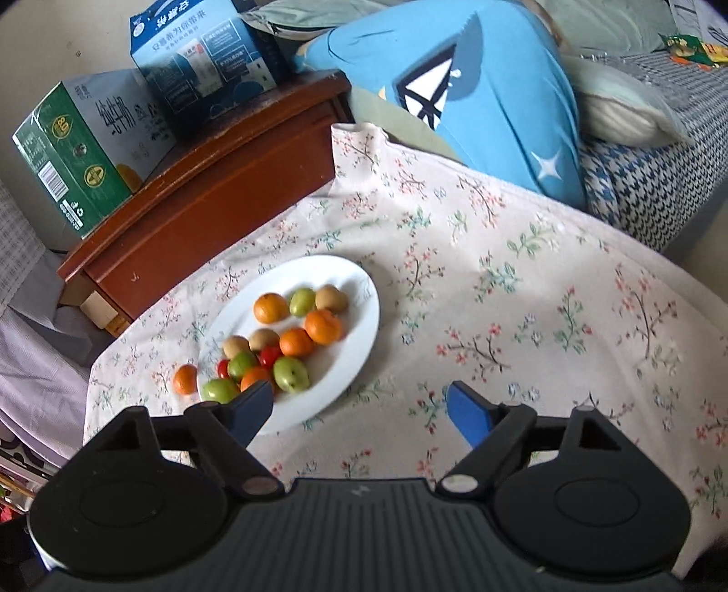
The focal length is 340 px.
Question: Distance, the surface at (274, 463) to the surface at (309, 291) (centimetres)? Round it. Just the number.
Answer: 16

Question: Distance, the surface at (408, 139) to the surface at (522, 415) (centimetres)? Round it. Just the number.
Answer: 32

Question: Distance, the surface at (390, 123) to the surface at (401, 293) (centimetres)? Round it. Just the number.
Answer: 20

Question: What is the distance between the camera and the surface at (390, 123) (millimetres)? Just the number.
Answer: 340

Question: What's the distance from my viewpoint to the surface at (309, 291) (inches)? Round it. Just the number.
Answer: 13

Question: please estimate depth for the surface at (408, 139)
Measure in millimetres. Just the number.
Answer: 326

